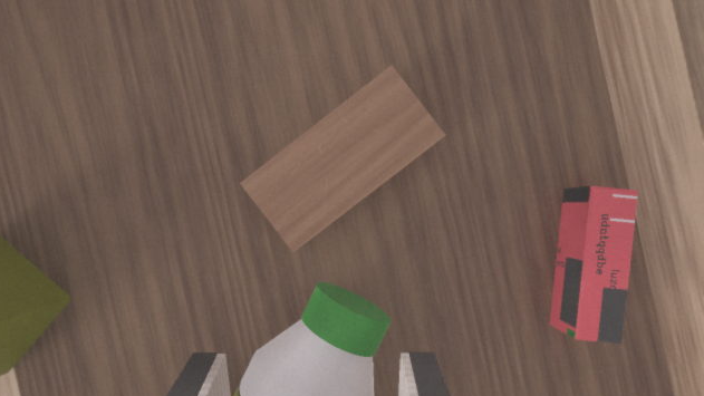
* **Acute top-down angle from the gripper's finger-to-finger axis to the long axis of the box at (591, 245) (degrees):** 84 degrees
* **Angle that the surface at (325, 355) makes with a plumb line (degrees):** 61 degrees
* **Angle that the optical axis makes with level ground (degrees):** 89 degrees
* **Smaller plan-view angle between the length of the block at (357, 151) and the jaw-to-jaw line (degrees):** 37 degrees
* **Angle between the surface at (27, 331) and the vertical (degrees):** 0 degrees
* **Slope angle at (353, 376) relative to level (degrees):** 42 degrees
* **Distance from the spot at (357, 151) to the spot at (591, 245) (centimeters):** 9 centimeters
